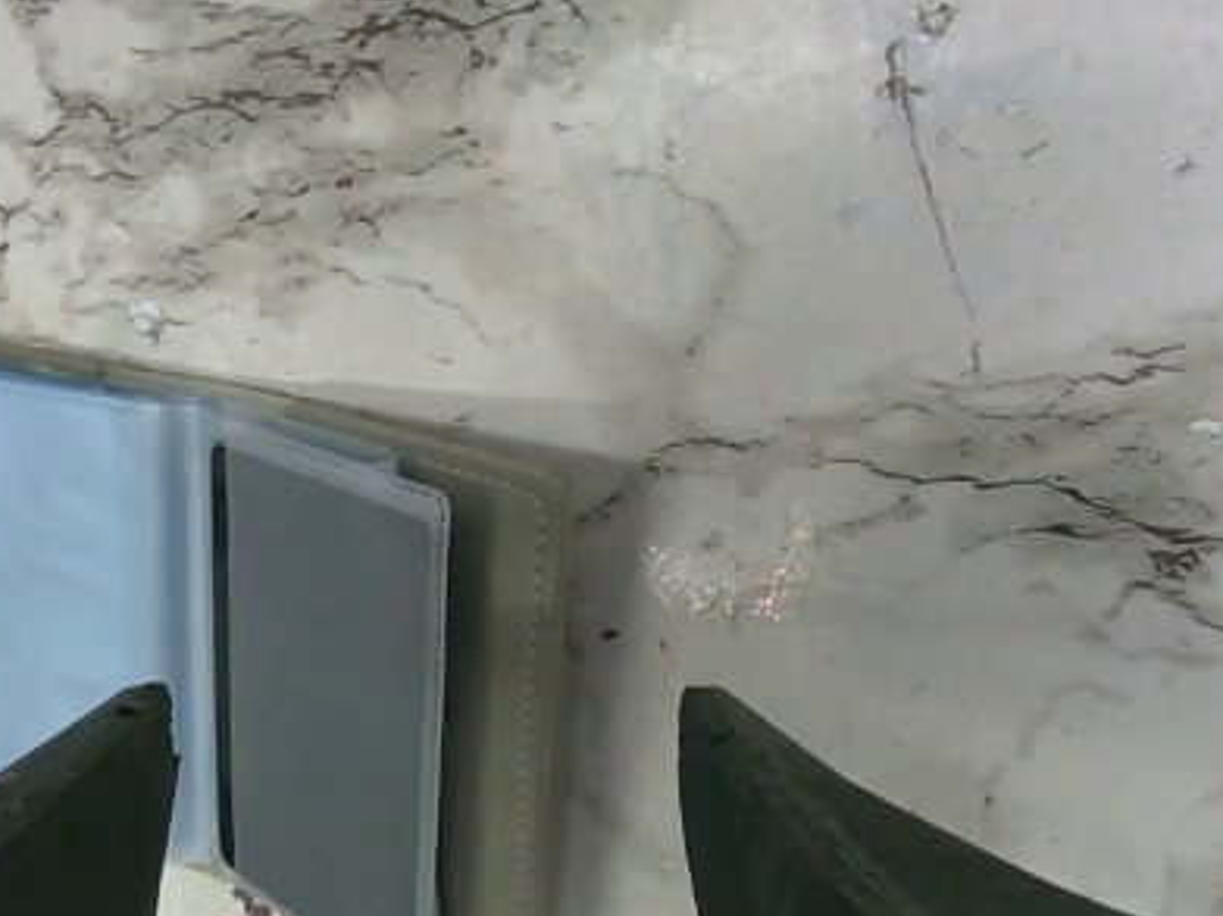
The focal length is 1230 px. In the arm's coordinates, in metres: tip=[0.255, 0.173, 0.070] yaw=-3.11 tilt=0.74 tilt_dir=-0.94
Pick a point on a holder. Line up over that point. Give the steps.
Holder: at (320, 704)
Going straight down, the gripper lands at: (594, 592)
Gap right in the image ≈ -0.044 m
Gap up in the image ≈ -0.021 m
Image right, in the arm's axes = (cos(yaw), sin(yaw)) = (cos(-3.11), sin(-3.11)) = (-1.000, -0.032)
Image up, in the arm's axes = (-sin(yaw), cos(yaw)) = (0.032, -1.000)
Move = gap right * image right + gap up * image up = -0.044 * (-1.000, -0.032) + (-0.021) * (0.032, -1.000) = (0.043, 0.022) m
Goal = tip + move = (0.255, 0.173) + (0.043, 0.022) = (0.298, 0.195) m
Length of the move = sqrt(0.043^2 + 0.022^2) = 0.048 m
Lined up before moving (within 0.02 m)? 0.048 >= 0.02, so no
